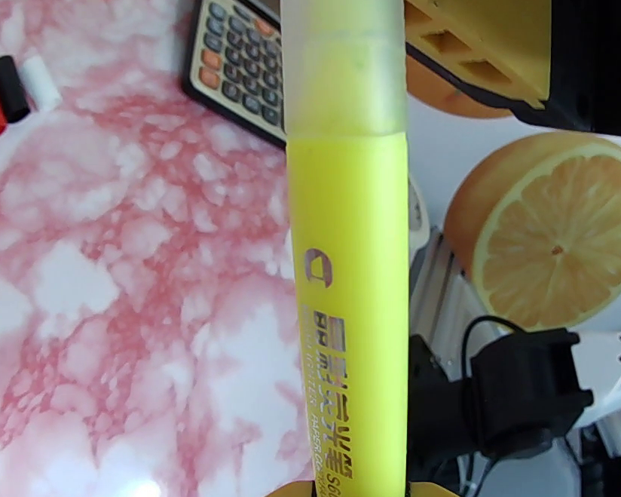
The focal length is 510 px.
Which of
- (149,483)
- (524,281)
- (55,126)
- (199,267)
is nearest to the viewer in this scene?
(149,483)

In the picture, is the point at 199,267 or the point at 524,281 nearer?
the point at 199,267

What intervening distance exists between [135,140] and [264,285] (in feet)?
0.422

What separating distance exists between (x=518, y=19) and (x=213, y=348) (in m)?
0.245

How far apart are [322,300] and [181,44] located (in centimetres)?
36.3

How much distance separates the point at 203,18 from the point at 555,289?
1.797 feet

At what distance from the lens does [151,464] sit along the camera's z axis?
222 millimetres

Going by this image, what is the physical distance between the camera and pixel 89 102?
0.900 feet

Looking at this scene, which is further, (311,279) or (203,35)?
(203,35)

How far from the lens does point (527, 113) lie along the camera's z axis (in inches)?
4.24

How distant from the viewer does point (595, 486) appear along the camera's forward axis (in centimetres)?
268.0

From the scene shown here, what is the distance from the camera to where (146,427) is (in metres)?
0.230

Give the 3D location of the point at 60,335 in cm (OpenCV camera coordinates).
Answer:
(-11.7, 3.9, 21.2)

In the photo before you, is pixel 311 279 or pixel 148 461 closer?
pixel 311 279

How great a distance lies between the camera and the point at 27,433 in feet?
0.588

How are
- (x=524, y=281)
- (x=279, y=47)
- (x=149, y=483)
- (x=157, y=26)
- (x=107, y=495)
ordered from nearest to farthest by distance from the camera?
(x=107, y=495)
(x=149, y=483)
(x=157, y=26)
(x=279, y=47)
(x=524, y=281)

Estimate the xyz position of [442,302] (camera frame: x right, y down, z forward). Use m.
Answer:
(0.151, 0.062, 0.572)

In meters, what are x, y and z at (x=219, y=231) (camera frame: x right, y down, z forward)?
(-0.059, -0.011, 0.329)

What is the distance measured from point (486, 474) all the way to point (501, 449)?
200 millimetres

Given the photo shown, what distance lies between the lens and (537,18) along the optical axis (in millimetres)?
87

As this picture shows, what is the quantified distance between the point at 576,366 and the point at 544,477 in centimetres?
44.2

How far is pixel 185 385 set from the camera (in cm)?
25.9

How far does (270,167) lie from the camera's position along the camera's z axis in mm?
402
